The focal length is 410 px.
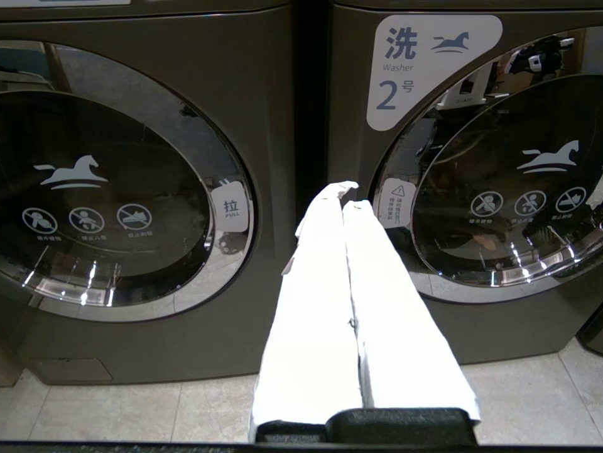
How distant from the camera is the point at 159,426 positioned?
1010mm

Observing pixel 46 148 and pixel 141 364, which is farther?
pixel 141 364

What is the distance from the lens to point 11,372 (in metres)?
1.068

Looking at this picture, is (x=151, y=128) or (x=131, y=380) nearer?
(x=151, y=128)

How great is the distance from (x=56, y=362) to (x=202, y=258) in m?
0.550

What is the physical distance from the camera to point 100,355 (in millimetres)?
971

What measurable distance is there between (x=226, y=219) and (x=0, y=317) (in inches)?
22.75

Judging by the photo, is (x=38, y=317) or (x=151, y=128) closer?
(x=151, y=128)

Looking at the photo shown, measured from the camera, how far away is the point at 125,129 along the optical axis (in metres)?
0.573

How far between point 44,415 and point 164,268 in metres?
0.622

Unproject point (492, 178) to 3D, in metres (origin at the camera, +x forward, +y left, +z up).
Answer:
(0.669, -0.307, 0.077)

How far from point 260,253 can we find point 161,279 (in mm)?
205

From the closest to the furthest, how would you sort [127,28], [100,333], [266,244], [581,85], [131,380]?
[127,28], [581,85], [266,244], [100,333], [131,380]

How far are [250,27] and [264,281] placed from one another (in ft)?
1.614

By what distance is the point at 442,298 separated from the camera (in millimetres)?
854

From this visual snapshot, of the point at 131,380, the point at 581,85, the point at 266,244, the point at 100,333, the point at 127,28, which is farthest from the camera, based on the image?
the point at 131,380

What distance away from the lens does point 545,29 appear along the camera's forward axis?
0.490 m

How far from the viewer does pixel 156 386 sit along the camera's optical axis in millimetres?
1086

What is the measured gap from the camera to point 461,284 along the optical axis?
2.706ft

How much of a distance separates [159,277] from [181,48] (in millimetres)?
461

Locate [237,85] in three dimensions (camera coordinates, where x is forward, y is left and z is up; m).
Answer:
(0.534, 0.086, 0.183)

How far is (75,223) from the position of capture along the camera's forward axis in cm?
67.8

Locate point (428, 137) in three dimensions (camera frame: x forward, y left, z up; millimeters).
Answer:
(599, -182, 130)
